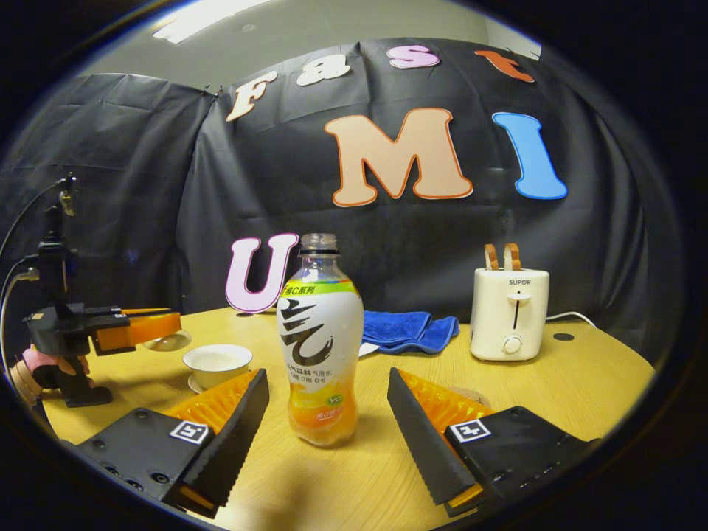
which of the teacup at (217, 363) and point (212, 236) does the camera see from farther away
point (212, 236)

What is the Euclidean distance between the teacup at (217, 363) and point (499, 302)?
approx. 41.2 centimetres

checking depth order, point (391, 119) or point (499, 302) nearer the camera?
point (499, 302)

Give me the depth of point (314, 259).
approx. 15.7 centimetres

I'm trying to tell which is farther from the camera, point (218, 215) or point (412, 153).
point (218, 215)

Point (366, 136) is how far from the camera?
approx. 56.8 centimetres

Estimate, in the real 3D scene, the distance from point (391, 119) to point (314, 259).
approx. 62.9 centimetres

